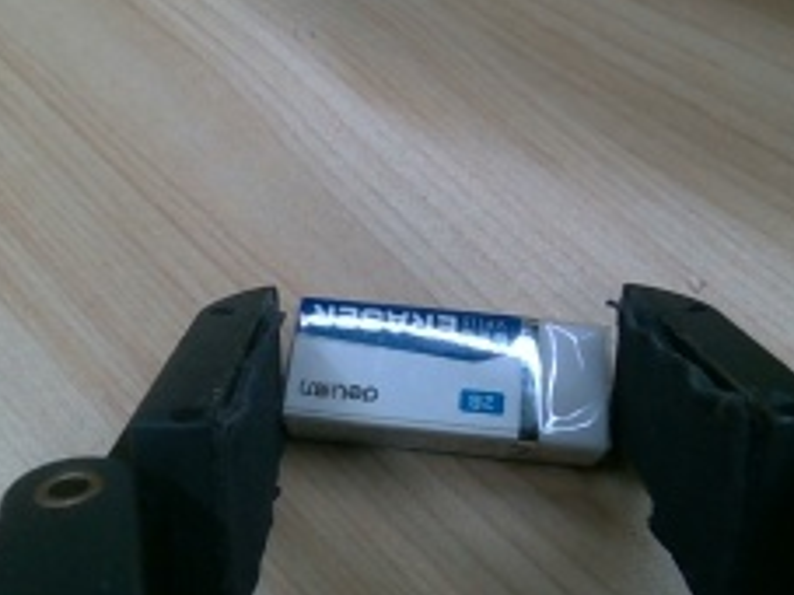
Measured across, the white eraser comes to 0.7 inches.
Based on the photo, the length of the white eraser is estimated at 1.5 inches.
The z-distance from the camera to the white eraser is 4.0 inches.
